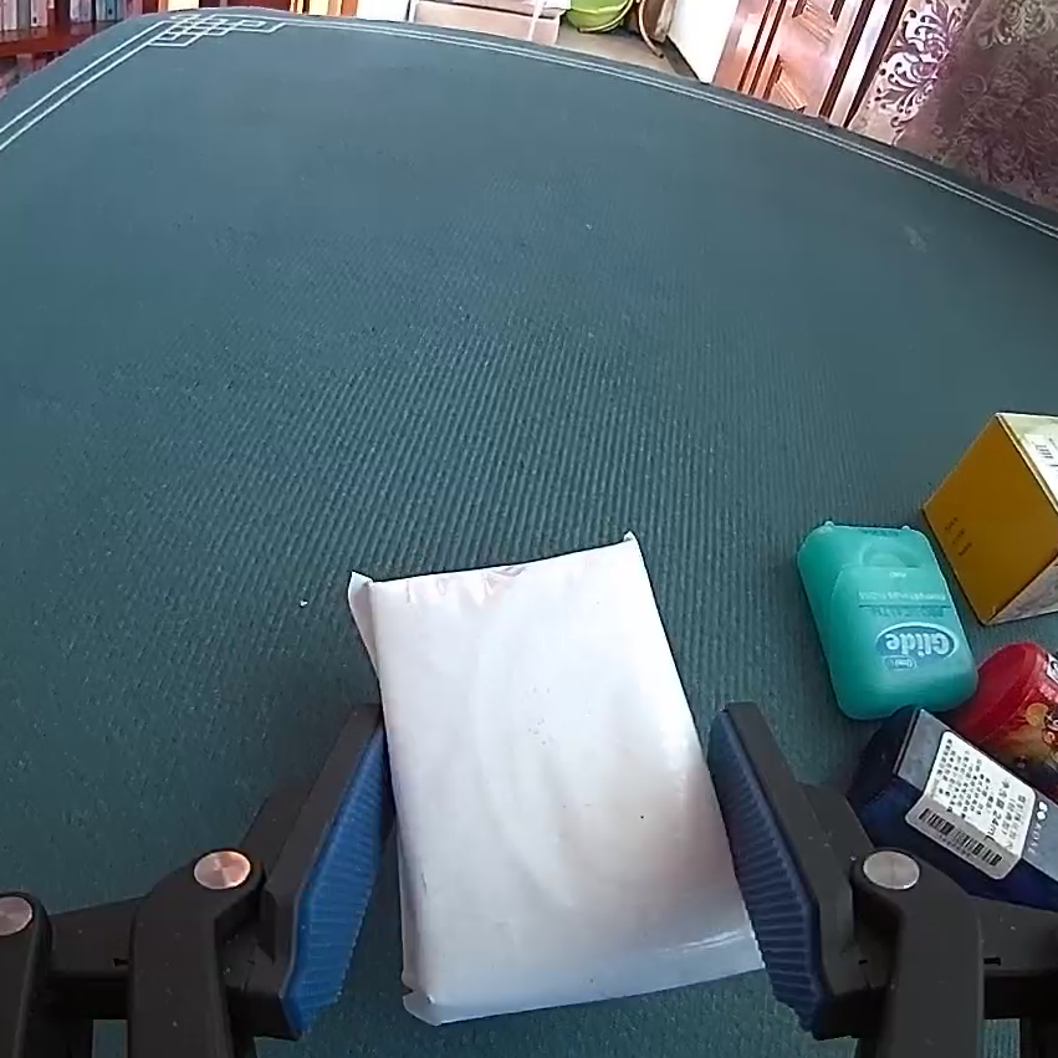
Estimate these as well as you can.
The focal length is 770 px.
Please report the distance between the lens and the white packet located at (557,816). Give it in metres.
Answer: 0.105 m.
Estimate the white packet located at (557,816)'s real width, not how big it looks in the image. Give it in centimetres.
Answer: 4.6 cm.
